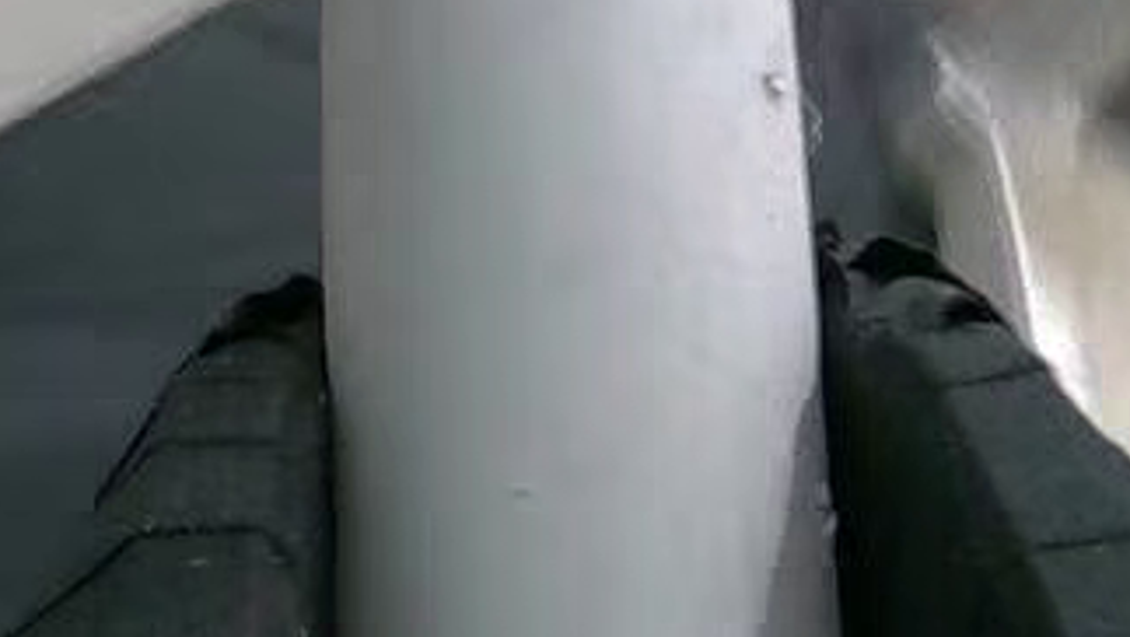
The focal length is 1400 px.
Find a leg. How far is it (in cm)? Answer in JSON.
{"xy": [568, 267], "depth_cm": 7.8}
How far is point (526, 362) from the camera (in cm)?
7.7
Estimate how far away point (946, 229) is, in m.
0.446
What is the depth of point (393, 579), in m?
0.078
